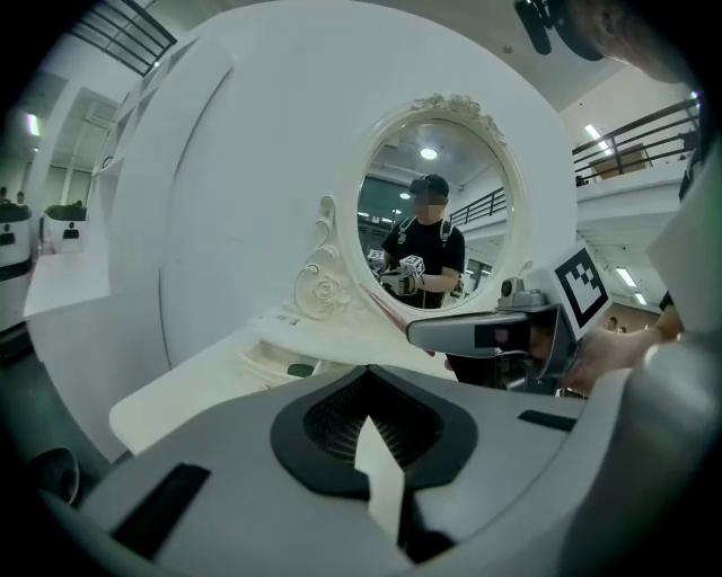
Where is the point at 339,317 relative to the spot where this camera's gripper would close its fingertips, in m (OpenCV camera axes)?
(-0.068, 0.028, 0.328)

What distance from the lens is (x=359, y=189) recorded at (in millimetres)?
402

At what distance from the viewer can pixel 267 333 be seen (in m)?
0.33

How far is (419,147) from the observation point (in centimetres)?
39.0

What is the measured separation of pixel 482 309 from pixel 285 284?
546 mm

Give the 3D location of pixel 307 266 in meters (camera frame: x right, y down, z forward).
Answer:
(-0.139, -0.050, 0.420)

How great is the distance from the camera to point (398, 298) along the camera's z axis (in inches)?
17.67

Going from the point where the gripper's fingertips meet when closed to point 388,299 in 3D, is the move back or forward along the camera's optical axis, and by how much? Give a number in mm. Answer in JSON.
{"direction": "forward", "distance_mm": 311}

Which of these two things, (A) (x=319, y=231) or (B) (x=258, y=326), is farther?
(A) (x=319, y=231)

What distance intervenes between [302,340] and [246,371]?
12.4cm

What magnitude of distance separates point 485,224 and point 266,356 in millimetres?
673

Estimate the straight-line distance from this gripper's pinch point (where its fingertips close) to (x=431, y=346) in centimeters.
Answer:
6.4

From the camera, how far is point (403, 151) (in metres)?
0.40

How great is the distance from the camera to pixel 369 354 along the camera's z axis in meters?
0.35

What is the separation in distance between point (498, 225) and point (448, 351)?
0.50 m

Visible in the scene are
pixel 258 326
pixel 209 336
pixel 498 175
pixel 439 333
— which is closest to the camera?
pixel 439 333

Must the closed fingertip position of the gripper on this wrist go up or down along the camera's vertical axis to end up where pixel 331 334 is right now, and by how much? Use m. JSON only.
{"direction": "down", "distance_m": 0.063}

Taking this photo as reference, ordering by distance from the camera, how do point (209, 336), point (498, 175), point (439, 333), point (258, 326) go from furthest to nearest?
point (209, 336), point (498, 175), point (258, 326), point (439, 333)

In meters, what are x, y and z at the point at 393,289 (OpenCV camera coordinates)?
(0.083, 0.008, 0.450)

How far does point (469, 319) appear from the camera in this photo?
0.13 metres

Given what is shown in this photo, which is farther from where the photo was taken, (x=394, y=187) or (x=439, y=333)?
(x=394, y=187)

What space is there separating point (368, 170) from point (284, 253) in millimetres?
314

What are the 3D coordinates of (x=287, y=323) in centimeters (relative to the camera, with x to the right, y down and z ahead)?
(-17.6, 8.9, 37.7)

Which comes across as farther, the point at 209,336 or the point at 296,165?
the point at 209,336

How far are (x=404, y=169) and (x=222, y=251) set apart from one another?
603 millimetres

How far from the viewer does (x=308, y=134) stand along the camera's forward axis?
0.39 metres

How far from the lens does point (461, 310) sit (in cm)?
42.9
